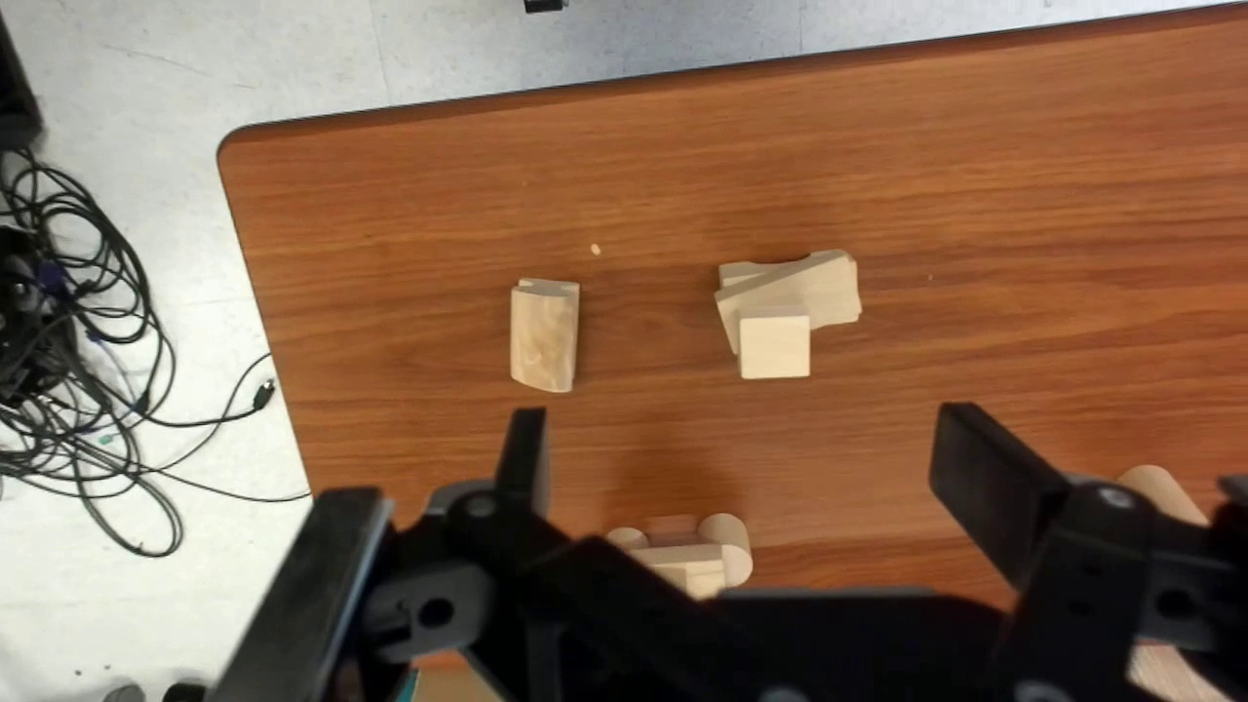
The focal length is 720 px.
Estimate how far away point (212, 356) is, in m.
1.304
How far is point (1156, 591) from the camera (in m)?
0.114
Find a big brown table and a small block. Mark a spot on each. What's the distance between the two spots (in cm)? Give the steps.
Big brown table: at (1025, 225), depth ≈ 35.9 cm
Small block: at (775, 346), depth ≈ 33.9 cm
Gap in the image plane ≈ 14.3 cm
Depth gap = 35.9 − 33.9 = 2.0 cm
Total distance = √(gap in the image plane² + depth gap²) = √(14.3² + 2.0²) = 14.4 cm
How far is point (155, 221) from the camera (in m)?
1.227
